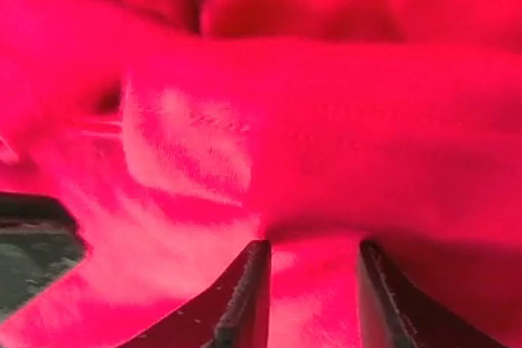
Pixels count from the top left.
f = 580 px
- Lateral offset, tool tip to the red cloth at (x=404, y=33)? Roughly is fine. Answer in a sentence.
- My estimate is 2 centimetres to the right.
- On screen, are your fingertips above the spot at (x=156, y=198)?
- No.
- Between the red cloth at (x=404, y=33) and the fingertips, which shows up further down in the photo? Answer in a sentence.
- In the photo, the fingertips appear further down.
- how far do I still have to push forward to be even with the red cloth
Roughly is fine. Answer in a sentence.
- That'd be 2 centimetres.
